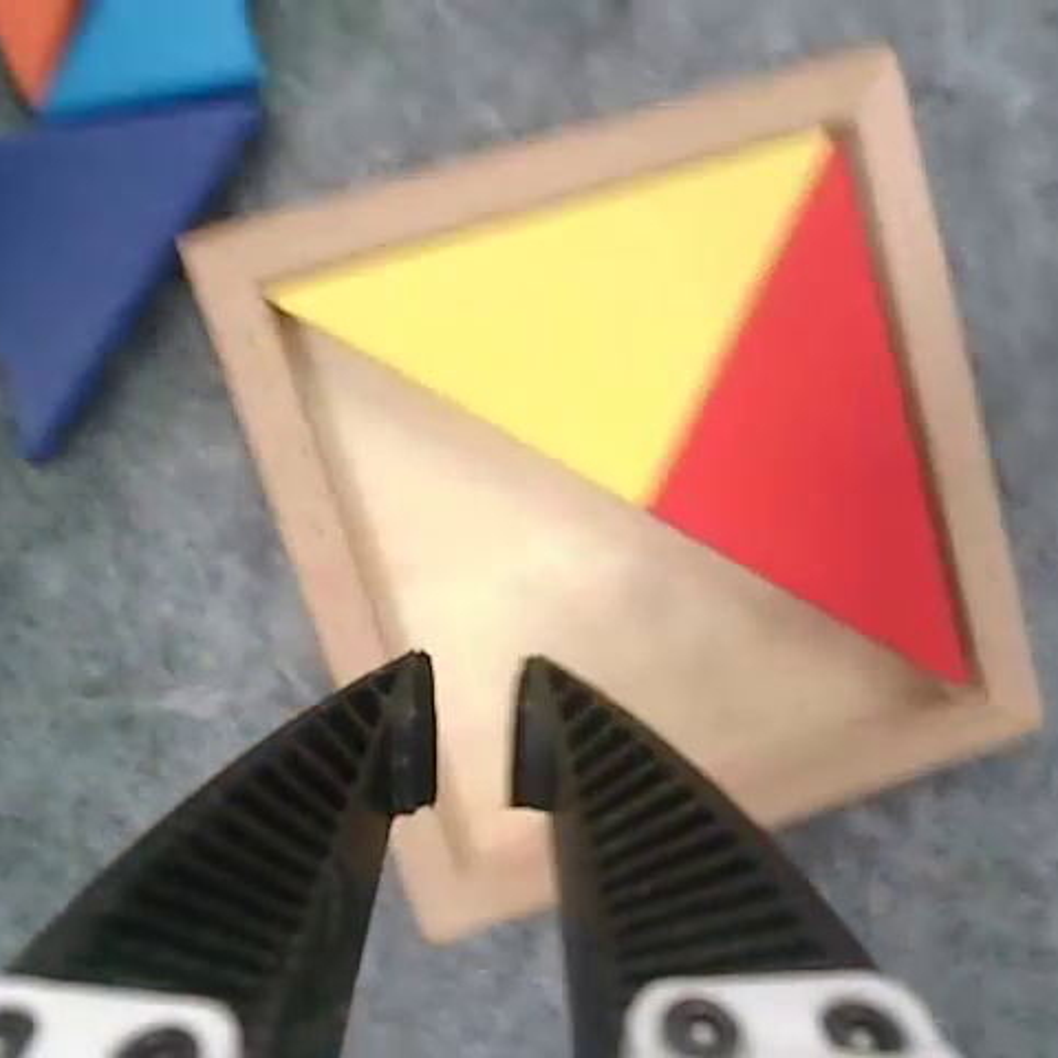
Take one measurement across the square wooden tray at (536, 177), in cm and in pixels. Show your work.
True size ~ 12.4 cm
Edges: (534, 144), (767, 824)
Size in pixels = sqrt((767 - 534)**2 + (824 - 144)**2) = 719 px
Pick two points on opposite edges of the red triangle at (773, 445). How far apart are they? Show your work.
True size ~ 4.3 cm
Edges: (671, 469), (905, 415)
Size in pixels = sqrt((905 - 671)**2 + (469 - 415)**2) = 240 px
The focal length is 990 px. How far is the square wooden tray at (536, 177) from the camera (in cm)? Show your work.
Depth = focal length * true size / size in pixels = 990 * 12.4 / 719 = 17.1 cm
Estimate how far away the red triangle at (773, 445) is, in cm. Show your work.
Depth = focal length * true size / size in pixels = 990 * 4.3 / 240 = 17.7 cm
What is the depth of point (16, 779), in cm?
16.8
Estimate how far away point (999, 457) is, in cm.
18.7
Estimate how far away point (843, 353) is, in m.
0.17
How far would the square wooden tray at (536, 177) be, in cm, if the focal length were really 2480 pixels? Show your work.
Depth = focal length * true size / size in pixels = 2480 * 12.4 / 719 = 42.8 cm
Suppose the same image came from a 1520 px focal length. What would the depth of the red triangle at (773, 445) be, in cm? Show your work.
Depth = focal length * true size / size in pixels = 1520 * 4.3 / 240 = 27.2 cm
